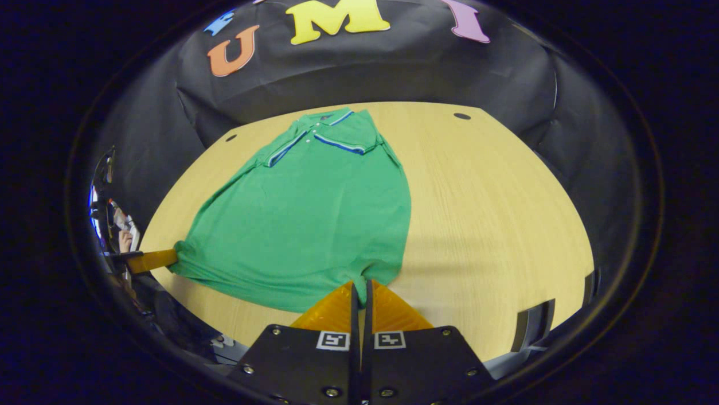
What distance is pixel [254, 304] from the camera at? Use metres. 0.165 m
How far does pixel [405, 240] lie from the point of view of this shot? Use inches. 8.2 in
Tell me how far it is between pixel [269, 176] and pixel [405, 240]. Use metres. 0.283 m
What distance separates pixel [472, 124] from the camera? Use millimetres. 400 mm
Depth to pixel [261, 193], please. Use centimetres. 29.8 cm
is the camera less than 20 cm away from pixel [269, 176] no
